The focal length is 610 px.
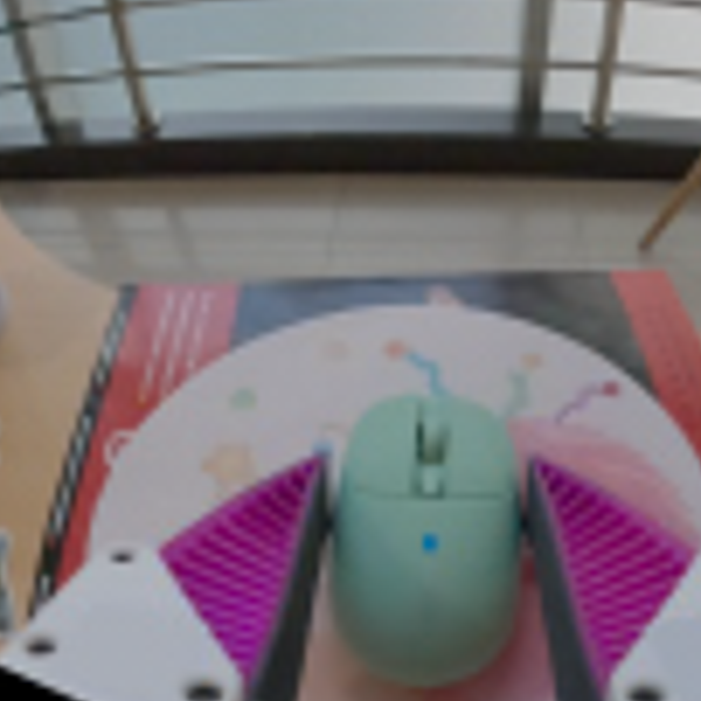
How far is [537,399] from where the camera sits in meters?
0.231

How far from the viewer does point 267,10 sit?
4.524 feet

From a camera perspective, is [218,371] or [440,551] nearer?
[440,551]

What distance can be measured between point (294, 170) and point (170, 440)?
1537 millimetres

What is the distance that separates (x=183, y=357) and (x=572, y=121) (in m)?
1.537

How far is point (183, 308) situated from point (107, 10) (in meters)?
1.505

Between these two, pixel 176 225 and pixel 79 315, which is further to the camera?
pixel 176 225

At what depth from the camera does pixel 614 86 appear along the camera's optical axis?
1361 millimetres

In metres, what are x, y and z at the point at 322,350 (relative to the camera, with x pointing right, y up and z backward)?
(-0.012, 0.000, -0.257)

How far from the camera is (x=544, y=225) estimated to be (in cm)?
145.4

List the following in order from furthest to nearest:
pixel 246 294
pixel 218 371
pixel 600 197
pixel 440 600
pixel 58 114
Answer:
pixel 58 114, pixel 600 197, pixel 246 294, pixel 218 371, pixel 440 600

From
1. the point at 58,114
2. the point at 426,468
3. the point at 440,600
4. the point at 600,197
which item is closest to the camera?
the point at 440,600

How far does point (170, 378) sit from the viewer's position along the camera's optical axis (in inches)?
10.11

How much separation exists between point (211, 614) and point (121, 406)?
17.1 cm

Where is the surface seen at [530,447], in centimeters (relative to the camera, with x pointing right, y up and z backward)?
(6.6, -3.8, -21.9)

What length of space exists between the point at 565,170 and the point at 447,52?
45.8 centimetres

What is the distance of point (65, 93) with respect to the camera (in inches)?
65.78

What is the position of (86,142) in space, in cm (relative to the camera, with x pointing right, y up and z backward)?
(-84.6, 60.9, -169.7)

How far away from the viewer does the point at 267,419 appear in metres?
0.238

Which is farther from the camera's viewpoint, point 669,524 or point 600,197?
point 600,197

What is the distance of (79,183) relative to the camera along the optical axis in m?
1.779

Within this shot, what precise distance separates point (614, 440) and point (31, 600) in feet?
0.772

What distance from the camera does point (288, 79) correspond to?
1.554 metres
